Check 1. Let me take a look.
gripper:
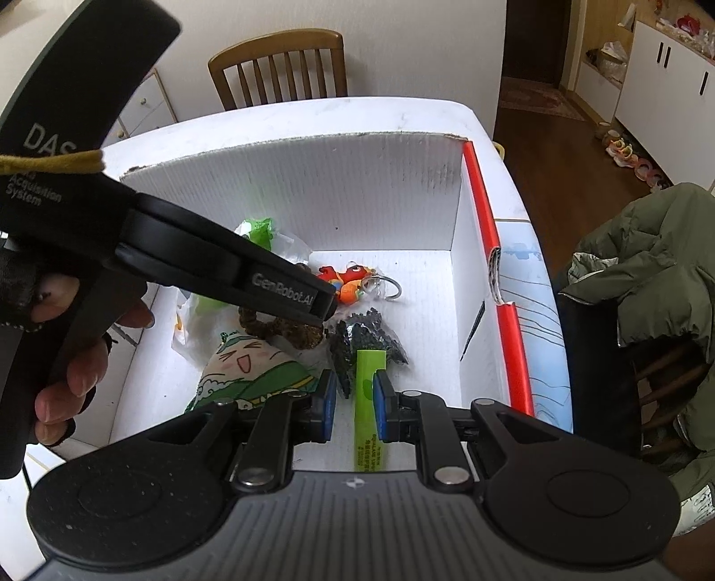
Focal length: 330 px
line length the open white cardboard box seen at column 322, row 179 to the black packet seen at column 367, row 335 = 11.2 cm
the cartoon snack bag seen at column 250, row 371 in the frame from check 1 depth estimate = 18.0 cm
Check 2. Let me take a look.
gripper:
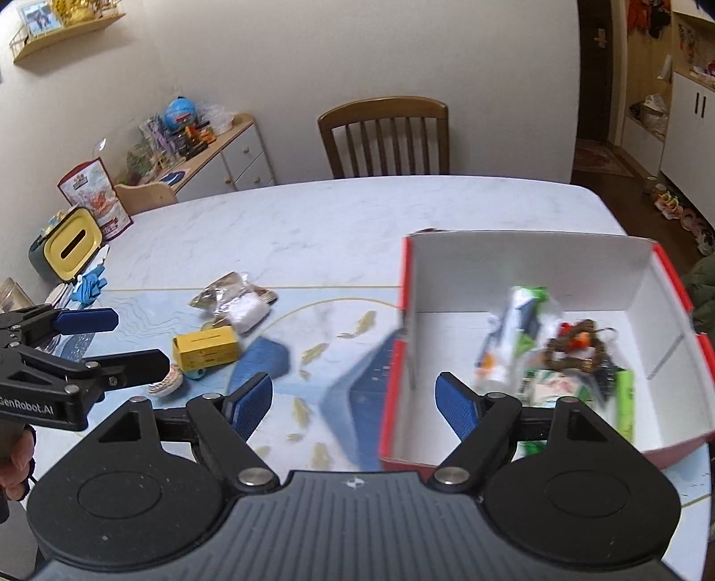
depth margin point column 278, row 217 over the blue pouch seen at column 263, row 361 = 21.7 cm
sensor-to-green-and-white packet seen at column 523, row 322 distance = 28.0 cm
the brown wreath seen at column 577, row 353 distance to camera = 27.6 cm
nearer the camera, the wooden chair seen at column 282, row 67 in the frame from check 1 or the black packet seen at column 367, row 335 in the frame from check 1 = The black packet
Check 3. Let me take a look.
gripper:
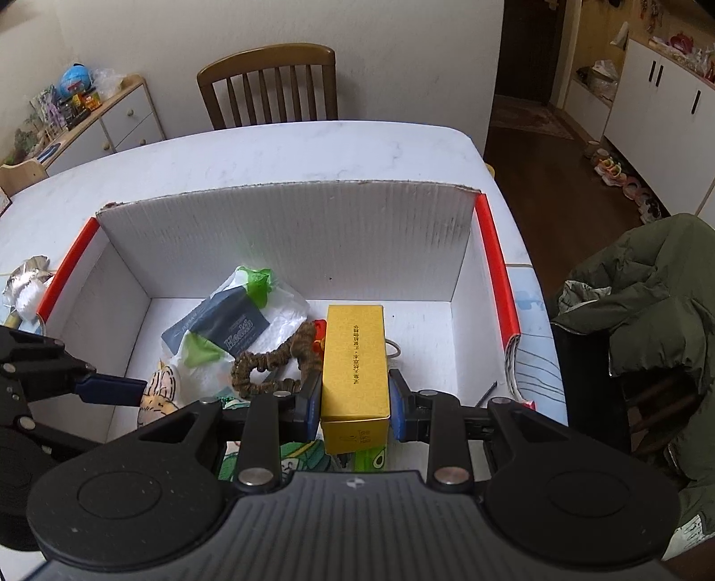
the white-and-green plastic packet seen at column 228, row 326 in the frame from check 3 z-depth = 20.4 cm
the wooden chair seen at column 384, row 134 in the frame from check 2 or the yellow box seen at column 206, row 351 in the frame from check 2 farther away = The wooden chair
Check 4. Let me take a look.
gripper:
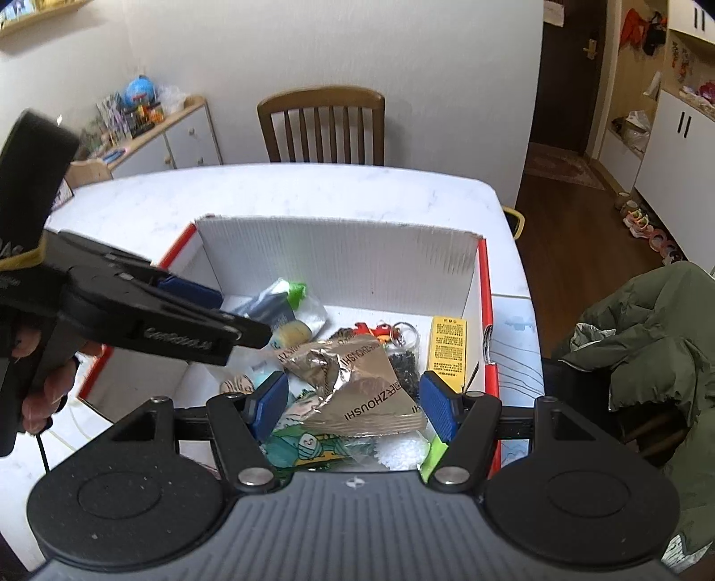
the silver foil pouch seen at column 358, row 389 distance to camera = 20.8 cm
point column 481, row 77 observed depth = 91.7 cm
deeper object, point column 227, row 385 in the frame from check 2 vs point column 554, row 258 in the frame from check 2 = Point column 227, row 385 in the frame from check 2
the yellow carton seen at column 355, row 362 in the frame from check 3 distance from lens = 14.0 cm
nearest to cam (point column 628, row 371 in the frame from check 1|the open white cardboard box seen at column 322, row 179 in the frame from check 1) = The open white cardboard box seen at column 322, row 179 in the frame from check 1
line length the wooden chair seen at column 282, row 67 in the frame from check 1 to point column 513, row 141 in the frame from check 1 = 135.9 cm
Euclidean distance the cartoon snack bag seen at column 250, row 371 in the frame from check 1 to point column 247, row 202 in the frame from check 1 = 13.5 cm
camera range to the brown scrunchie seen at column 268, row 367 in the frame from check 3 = 20.6 cm
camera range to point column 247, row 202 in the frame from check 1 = 24.4 cm
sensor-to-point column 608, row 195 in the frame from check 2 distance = 167.3 cm
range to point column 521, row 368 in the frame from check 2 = 26.6 cm
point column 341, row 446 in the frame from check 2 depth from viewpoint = 28.8 cm
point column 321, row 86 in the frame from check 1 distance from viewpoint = 93.6 cm
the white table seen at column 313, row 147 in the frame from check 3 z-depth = 41.2 cm
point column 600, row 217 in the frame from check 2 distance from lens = 43.8 cm
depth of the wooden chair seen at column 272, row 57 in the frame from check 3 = 80.5 cm
